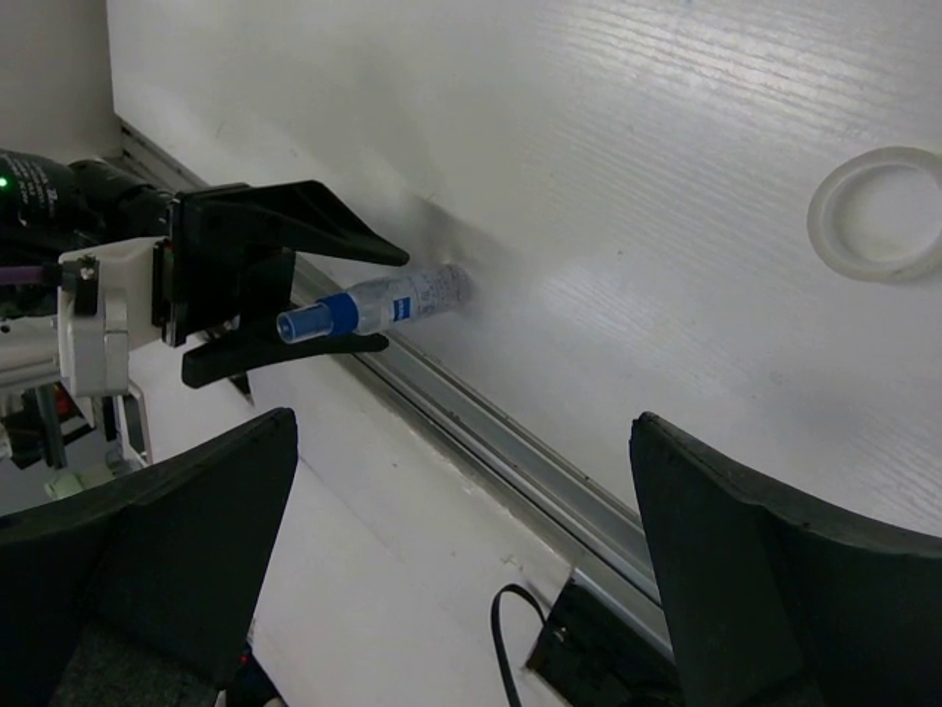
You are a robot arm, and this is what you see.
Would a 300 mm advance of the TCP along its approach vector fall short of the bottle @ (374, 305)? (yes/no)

No

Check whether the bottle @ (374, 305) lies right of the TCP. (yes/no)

No

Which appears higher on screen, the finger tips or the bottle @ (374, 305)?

The bottle @ (374, 305)

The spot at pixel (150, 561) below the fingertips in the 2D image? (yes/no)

Yes

